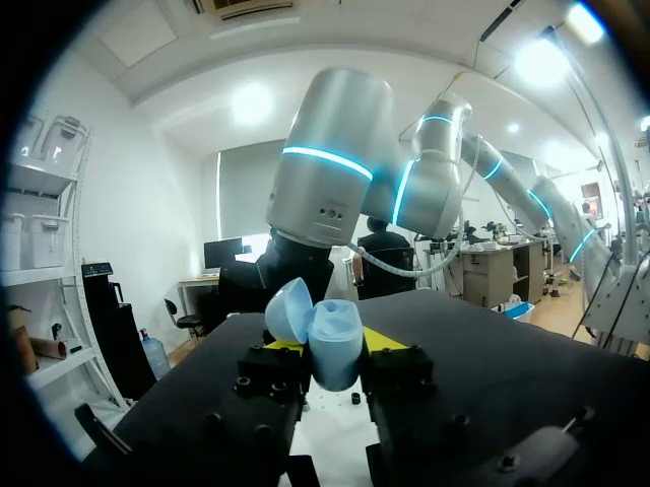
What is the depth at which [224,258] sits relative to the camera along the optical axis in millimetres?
2273

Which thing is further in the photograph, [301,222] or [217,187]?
[217,187]

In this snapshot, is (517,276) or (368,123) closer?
(368,123)

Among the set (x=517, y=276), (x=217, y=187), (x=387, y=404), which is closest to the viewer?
(x=387, y=404)

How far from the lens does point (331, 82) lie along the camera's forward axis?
157mm

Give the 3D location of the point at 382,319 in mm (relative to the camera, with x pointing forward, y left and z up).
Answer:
(487, -115, -171)

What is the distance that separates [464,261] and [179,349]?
299.5cm

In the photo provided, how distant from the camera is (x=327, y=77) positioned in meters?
0.16

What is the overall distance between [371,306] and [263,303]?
1.498 ft

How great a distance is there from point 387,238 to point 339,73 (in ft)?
5.45

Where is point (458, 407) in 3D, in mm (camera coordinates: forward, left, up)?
(154, -135, -173)

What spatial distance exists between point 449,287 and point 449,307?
1818 mm

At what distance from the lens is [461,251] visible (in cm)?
173.6

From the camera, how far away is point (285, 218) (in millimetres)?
183

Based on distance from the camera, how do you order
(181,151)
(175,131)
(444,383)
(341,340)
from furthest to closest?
(181,151) → (175,131) → (444,383) → (341,340)

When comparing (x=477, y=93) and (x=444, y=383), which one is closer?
(x=444, y=383)

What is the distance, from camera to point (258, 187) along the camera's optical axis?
2585 millimetres

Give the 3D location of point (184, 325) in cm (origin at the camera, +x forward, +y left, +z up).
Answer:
(140.7, 128.4, -65.8)

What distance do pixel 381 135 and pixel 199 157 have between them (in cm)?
320.5

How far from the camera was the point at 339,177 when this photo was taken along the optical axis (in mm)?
175

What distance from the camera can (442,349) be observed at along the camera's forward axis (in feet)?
0.96

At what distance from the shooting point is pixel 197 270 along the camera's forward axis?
2.32m

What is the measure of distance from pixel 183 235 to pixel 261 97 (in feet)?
5.83
